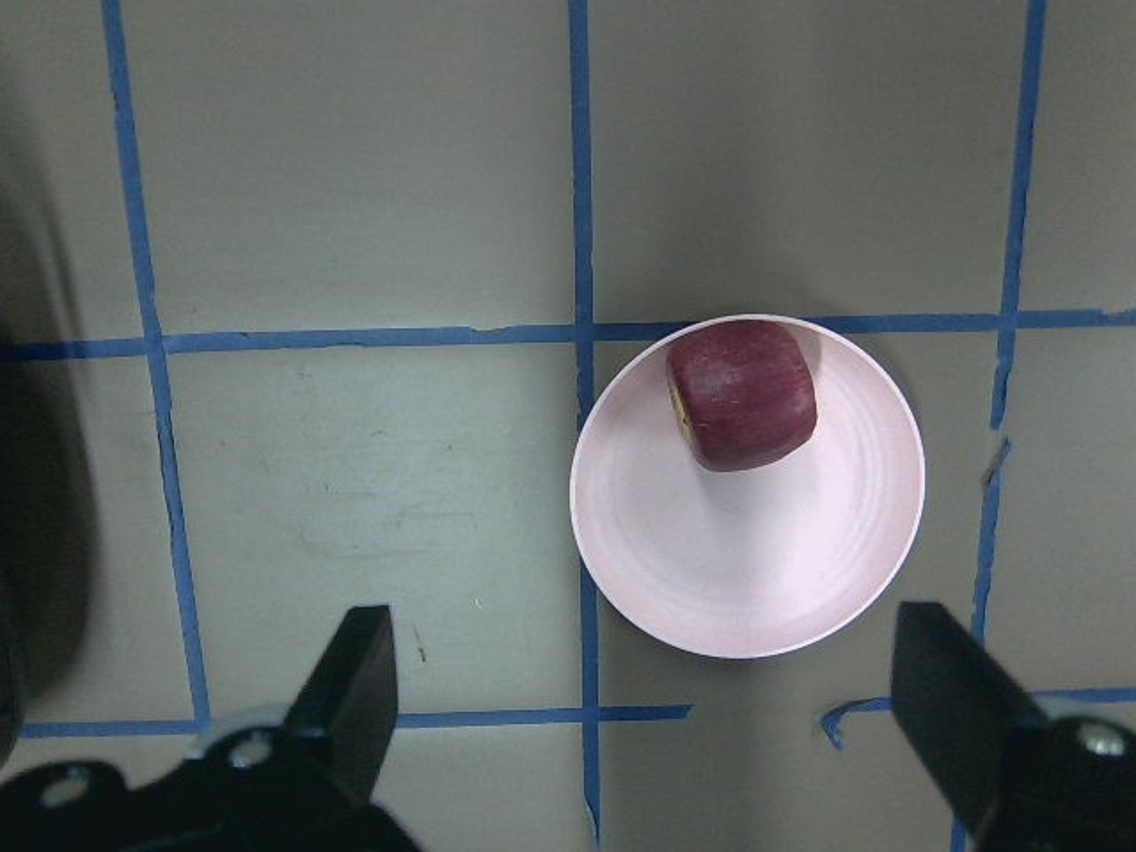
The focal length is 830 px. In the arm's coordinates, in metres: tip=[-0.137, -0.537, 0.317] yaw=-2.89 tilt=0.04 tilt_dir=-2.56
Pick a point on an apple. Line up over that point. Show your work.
Apple: pixel (742, 398)
Where the gripper would land: (592, 384)
Error right in the image ≈ 0.069 m
Error up in the image ≈ 0.003 m
Image right, in the arm's axes = (cos(yaw), sin(yaw)) = (cos(-2.89), sin(-2.89)) = (-0.969, -0.249)
Image up, in the arm's axes = (-sin(yaw), cos(yaw)) = (0.249, -0.969)
Move = error right × image right + error up × image up = 0.069 × (-0.969, -0.249) + 0.003 × (0.249, -0.969) = (-0.066, -0.020) m
Target = tip + move = (-0.137, -0.537) + (-0.066, -0.020) = (-0.203, -0.557) m
Length of the move = √((-0.066)² + (-0.020)²) = 0.069 m
Lined up before the move (within 0.02 m)? 0.069 ≥ 0.02, so no
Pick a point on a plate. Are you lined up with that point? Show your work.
Plate: pixel (751, 563)
Where the gripper would land: (592, 384)
Error right in the image ≈ 0.094 m
Error up in the image ≈ -0.110 m
Image right, in the arm's axes = (cos(yaw), sin(yaw)) = (cos(-2.89), sin(-2.89)) = (-0.969, -0.249)
Image up, in the arm's axes = (-sin(yaw), cos(yaw)) = (0.249, -0.969)
Move = error right × image right + error up × image up = 0.094 × (-0.969, -0.249) + (-0.110) × (0.249, -0.969) = (-0.118, 0.083) m
Target = tip + move = (-0.137, -0.537) + (-0.118, 0.083) = (-0.255, -0.454) m
Length of the move = √((-0.118)² + 0.083²) = 0.144 m
Lined up (within 0.02 m)? 0.144 ≥ 0.02, so no
